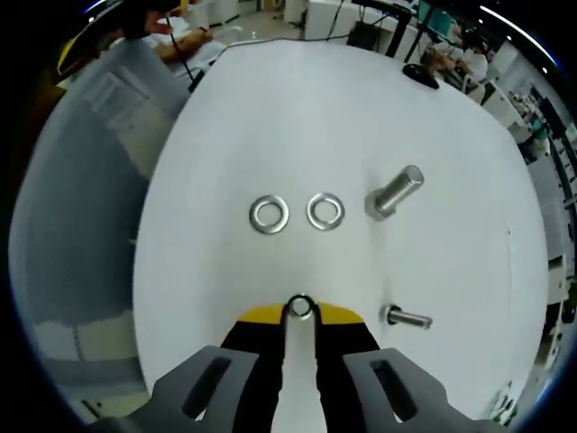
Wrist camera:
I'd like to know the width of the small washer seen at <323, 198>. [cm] 3.5cm
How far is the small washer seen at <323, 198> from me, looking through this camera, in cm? 17.8cm
